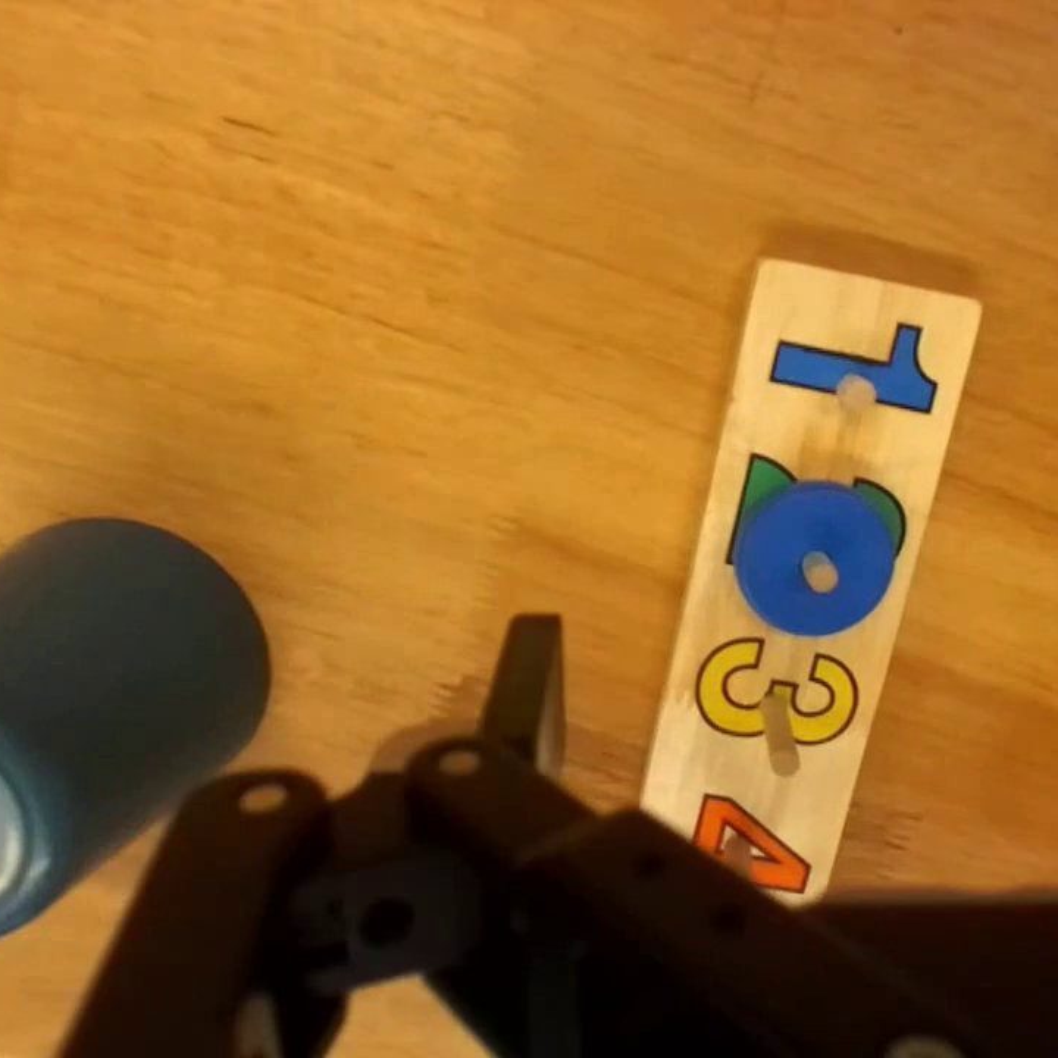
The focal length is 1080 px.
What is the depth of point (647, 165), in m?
0.253
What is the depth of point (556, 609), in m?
0.281
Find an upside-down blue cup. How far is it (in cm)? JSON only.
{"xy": [62, 678], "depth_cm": 21.3}
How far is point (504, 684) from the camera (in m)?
0.133
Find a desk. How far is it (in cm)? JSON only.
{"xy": [384, 265], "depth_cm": 25.9}
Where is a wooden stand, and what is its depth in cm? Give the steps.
Location: (795, 428)
Opposite edges: (693, 555), (904, 605)
Size in pixels = √((904 − 693)² + (605 − 555)²) = 217 px
True size ≈ 5.6 cm
Depth = focal length × true size ÷ size in pixels = 1080 × 5.6 ÷ 217 = 27.9 cm
